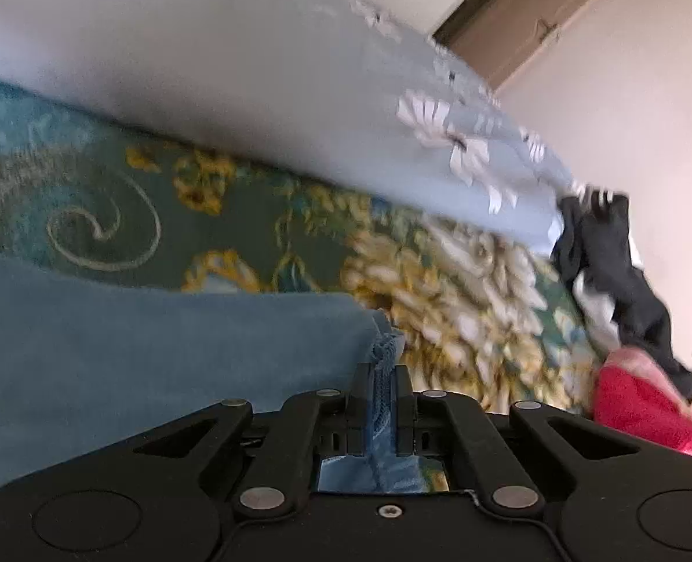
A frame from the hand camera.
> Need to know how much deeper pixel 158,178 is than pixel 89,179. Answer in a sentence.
Measured from the camera, pixel 158,178 sits behind pixel 89,179 by 0.040 meters.
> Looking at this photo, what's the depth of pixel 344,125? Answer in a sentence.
From where the picture was taken, pixel 344,125 is about 0.416 meters away.
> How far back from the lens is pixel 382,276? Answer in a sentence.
Relative to the camera, pixel 382,276 sits at a depth of 0.381 meters.
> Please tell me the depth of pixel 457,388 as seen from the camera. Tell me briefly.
The range from the camera to pixel 457,388 is 0.341 meters.
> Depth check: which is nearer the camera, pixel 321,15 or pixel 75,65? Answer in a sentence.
When pixel 321,15 and pixel 75,65 are compared by distance to the camera, the closer is pixel 75,65.
